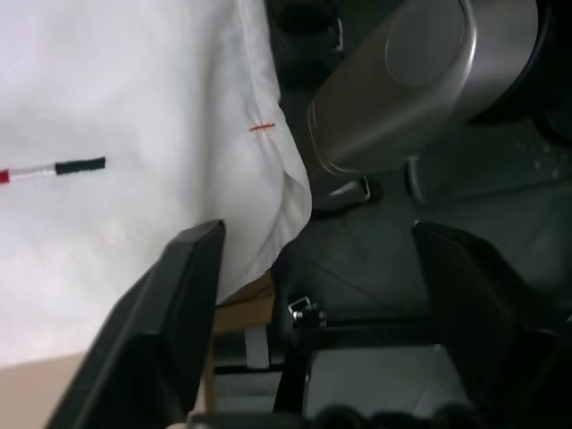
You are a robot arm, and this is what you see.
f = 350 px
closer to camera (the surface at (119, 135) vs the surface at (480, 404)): surface at (480, 404)
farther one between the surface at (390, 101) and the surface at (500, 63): surface at (390, 101)
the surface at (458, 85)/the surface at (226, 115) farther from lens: surface at (458, 85)
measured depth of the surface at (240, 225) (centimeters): 11
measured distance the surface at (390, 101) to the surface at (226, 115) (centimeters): 18
